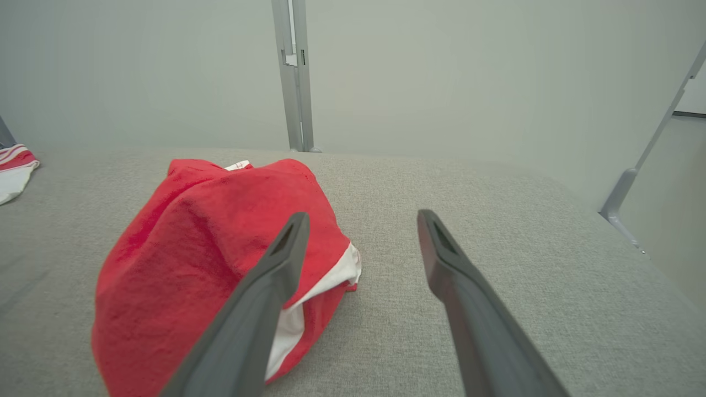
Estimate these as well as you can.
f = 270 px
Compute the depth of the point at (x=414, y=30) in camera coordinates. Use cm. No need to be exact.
64 cm
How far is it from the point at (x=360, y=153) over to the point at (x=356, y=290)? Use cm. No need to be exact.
63 cm
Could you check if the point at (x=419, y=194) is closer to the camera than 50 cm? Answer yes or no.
yes
